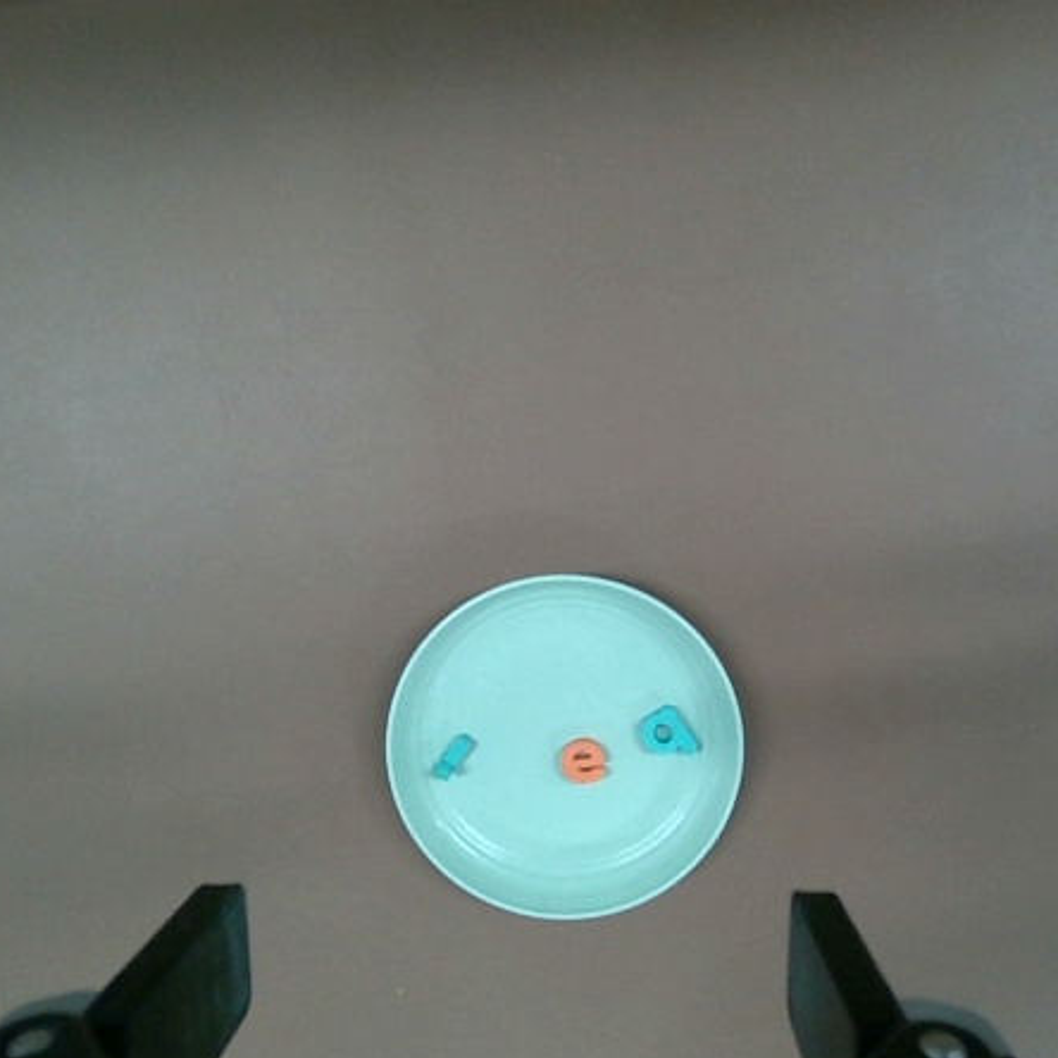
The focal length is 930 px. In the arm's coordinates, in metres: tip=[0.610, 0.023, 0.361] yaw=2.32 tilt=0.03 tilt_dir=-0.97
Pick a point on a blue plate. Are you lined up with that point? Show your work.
Blue plate: at (542, 666)
Where the gripper would land: (581, 611)
Offset right in the picture ≈ -0.024 m
Offset up in the picture ≈ -0.031 m
Picture right, in the arm's axes = (cos(yaw), sin(yaw)) = (cos(2.32), sin(2.32)) = (-0.681, 0.732)
Picture up, in the arm's axes = (-sin(yaw), cos(yaw)) = (-0.732, -0.681)
Move = offset right * picture right + offset up * picture up = -0.024 * (-0.681, 0.732) + (-0.031) * (-0.732, -0.681) = (0.039, 0.004) m
Target = tip + move = (0.610, 0.023) + (0.039, 0.004) = (0.649, 0.027) m
Length of the move = sqrt(0.039^2 + 0.004^2) = 0.039 m
Lined up (within 0.02 m)? 0.039 >= 0.02, so no
